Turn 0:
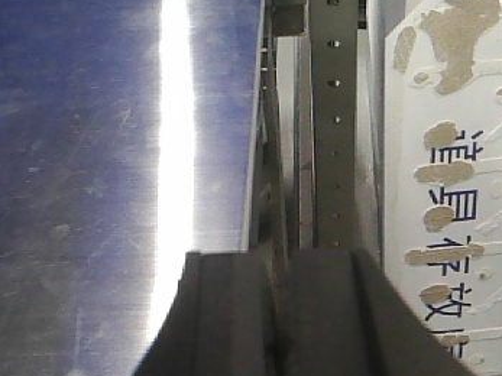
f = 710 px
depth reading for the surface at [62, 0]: 45.8 cm
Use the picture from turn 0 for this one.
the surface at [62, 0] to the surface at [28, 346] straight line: 27.1 cm
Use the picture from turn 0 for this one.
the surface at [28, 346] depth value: 25.6 cm
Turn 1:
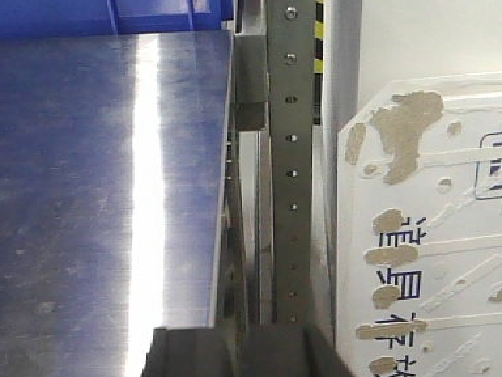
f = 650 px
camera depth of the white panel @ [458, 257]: 92.6 cm
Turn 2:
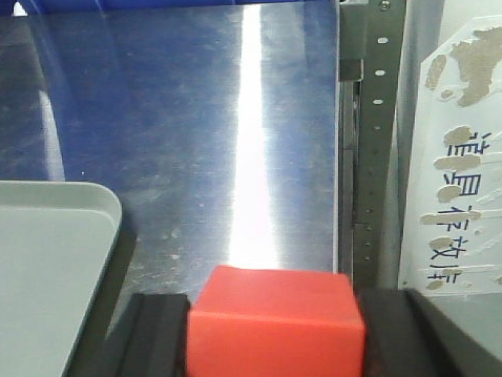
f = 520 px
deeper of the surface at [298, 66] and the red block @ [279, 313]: The surface at [298, 66]
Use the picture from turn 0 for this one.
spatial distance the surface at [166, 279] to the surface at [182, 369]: 19.0 cm
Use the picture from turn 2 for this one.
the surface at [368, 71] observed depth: 70.0 cm
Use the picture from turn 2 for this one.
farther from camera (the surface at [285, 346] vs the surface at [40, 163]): The surface at [40, 163]
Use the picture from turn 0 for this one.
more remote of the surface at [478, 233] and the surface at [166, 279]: The surface at [478, 233]
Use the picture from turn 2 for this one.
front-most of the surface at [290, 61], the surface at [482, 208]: The surface at [290, 61]
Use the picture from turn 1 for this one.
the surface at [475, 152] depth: 84.5 cm
